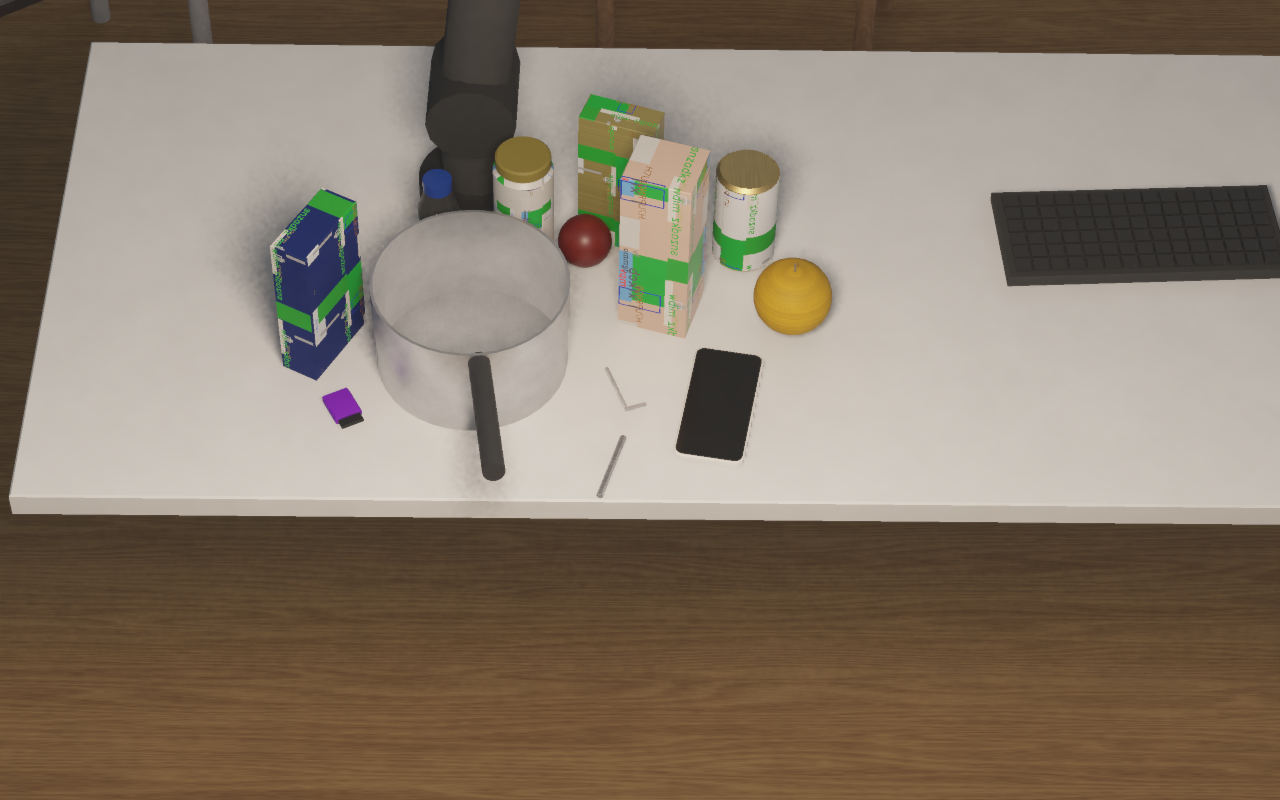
Q1. Please give distance of the phone at x=718, y=407 from the box at x=662, y=235. [centimetres]
A1. about 18 cm

Q2. Please give distance of point x=1050, y=733 from the keyboard at x=1137, y=235. [centimetres]
A2. about 86 cm

Q3. Please give distance of point x=350, y=425 from point x=14, y=603. [centimetres]
A3. about 107 cm

Q4. Please give distance of point x=48, y=765 from point x=424, y=299. [centimetres]
A4. about 99 cm

Q5. Please give distance of point x=493, y=702 from point x=1262, y=191. [centimetres]
A5. about 121 cm

Q6. Find the distance between the keyboard at x=1137, y=235 and the camera. [centimetres]
A6. about 305 cm

